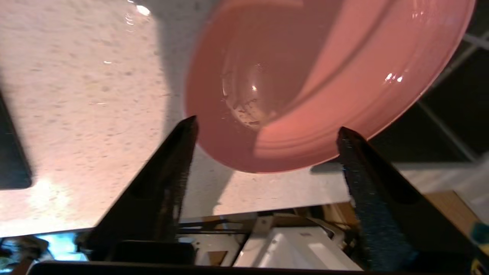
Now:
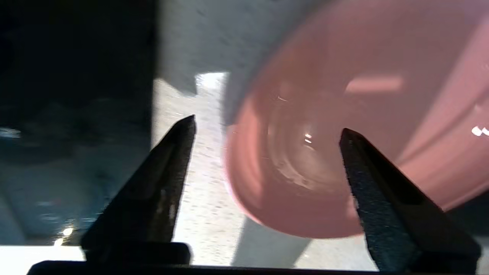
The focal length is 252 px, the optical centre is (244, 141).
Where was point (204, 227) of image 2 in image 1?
[103, 159]
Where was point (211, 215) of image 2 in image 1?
[106, 145]
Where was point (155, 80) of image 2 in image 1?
out of view
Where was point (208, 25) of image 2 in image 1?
out of view
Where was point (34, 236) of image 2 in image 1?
out of view
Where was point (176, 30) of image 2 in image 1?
out of view
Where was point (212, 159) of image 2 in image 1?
[87, 73]
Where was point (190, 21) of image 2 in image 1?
out of view
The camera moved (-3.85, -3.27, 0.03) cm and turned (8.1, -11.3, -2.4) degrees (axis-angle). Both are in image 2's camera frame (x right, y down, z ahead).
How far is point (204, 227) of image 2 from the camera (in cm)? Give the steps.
In image 1: (103, 159)
Lens distortion: small
With the camera's turn undone = (103, 159) rotated by (-8.1, 11.3, 2.4) degrees = (159, 188)
Shift in x = 159 − 204 = -45 px
Pixels from centre = 159 − 244 = -85 px
Depth = (focal length × move right − pixels from centre × move ahead) / shift = (252 × (-3.85) − (-85) × 0.03) / (-45) = (-970.2 − (-2.55)) / (-45) = -967.65 / (-45) = 21.5 cm
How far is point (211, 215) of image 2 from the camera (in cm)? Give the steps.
In image 1: (106, 145)
Lens distortion: small
With the camera's turn undone = (106, 145) rotated by (-8.1, 11.3, 2.4) degrees = (163, 175)
Shift in x = 163 − 211 = -48 px
Pixels from centre = 163 − 244 = -81 px
Depth = (focal length × move right − pixels from centre × move ahead) / shift = (252 × (-3.85) − (-81) × 0.03) / (-48) = (-970.2 − (-2.43)) / (-48) = -967.77 / (-48) = 20.2 cm
